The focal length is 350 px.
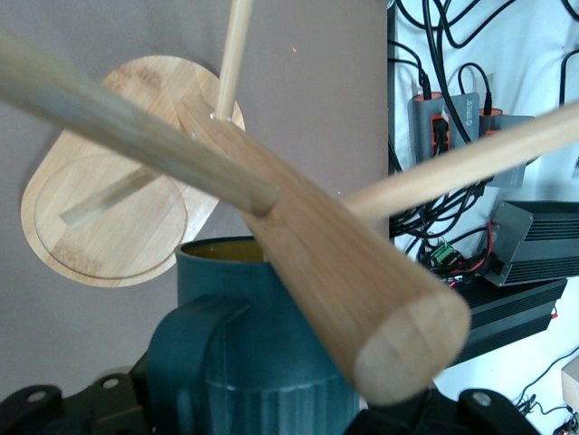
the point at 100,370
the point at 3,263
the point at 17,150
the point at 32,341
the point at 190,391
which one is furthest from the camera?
the point at 100,370

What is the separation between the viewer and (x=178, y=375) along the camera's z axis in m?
0.087

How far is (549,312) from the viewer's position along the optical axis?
0.612 meters

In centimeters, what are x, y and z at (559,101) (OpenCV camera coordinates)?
(36.9, -16.6, 48.0)

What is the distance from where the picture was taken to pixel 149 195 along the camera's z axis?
0.308m

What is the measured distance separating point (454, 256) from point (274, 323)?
1.547 feet

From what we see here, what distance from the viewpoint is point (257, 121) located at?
1.076 ft

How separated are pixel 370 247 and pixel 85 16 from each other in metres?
0.287

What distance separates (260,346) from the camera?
4.15 inches

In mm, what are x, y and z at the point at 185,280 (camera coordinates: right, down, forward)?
(-35, 20, 117)

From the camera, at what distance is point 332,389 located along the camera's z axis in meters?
0.116

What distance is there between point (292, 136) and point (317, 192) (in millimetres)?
269

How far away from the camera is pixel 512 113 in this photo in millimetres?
458

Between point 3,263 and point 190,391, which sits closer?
point 190,391

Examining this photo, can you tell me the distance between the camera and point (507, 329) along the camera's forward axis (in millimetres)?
581

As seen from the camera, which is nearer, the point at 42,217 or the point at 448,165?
the point at 448,165

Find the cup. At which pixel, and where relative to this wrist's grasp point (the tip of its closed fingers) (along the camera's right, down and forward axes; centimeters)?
(263,354), offset (0.2, -2.2, -5.9)

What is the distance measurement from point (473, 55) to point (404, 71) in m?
0.094
